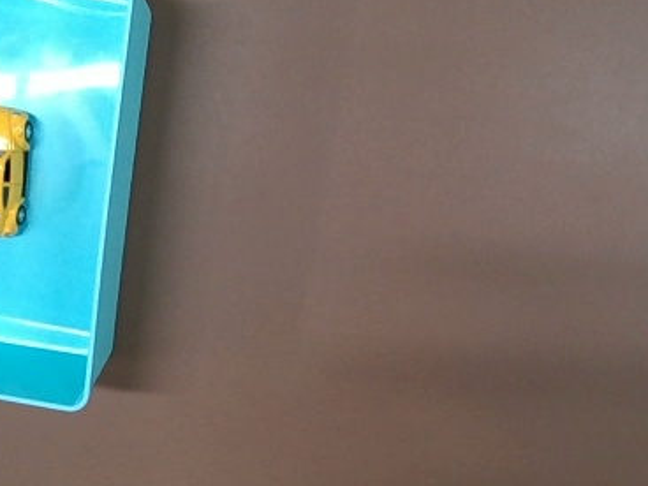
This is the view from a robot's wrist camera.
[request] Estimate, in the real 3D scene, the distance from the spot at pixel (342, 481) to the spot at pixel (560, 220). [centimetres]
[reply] 30.0
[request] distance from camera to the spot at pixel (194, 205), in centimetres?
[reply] 57.5
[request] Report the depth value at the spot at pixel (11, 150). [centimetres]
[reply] 53.6
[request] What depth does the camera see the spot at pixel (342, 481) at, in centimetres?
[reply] 61.3
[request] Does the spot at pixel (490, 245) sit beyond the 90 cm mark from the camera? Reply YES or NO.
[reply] NO
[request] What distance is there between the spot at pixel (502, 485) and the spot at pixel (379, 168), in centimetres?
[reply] 31.1
